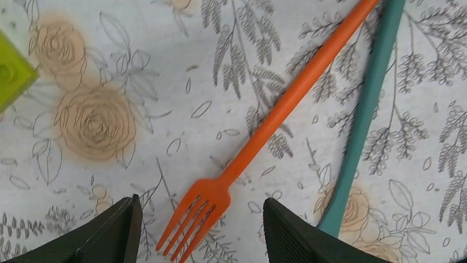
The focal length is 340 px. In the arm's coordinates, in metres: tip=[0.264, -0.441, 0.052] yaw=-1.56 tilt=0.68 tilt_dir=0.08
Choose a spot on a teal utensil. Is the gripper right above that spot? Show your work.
Teal utensil: at (394, 1)
Spot straight below the gripper: (204, 182)
Gap right in the picture ≈ 0.088 m
Gap up in the picture ≈ 0.089 m
Picture right, in the arm's axes = (cos(yaw), sin(yaw)) = (cos(-1.56), sin(-1.56)) = (0.011, -1.000)
Picture up, in the arm's axes = (-sin(yaw), cos(yaw)) = (1.000, 0.011)
Move = gap right * picture right + gap up * picture up = 0.088 * (0.011, -1.000) + 0.089 * (1.000, 0.011) = (0.090, -0.087) m
Goal = tip + move = (0.264, -0.441) + (0.090, -0.087) = (0.354, -0.528) m
Distance to move = sqrt(0.090^2 + (-0.087)^2) = 0.125 m
Lined up (within 0.02 m)? 0.125 >= 0.02, so no
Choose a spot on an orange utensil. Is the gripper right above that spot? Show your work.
Orange utensil: at (207, 199)
Spot straight below the gripper: (204, 182)
Gap right in the picture ≈ 0.002 m
Gap up in the picture ≈ -0.010 m
Picture right, in the arm's axes = (cos(yaw), sin(yaw)) = (cos(-1.56), sin(-1.56)) = (0.011, -1.000)
Picture up, in the arm's axes = (-sin(yaw), cos(yaw)) = (1.000, 0.011)
Move = gap right * picture right + gap up * picture up = 0.002 * (0.011, -1.000) + (-0.010) * (1.000, 0.011) = (-0.010, -0.002) m
Goal = tip + move = (0.264, -0.441) + (-0.010, -0.002) = (0.254, -0.443) m
Distance to move = sqrt((-0.010)^2 + (-0.002)^2) = 0.010 m
Lined up (within 0.02 m)? 0.010 < 0.02, so yes
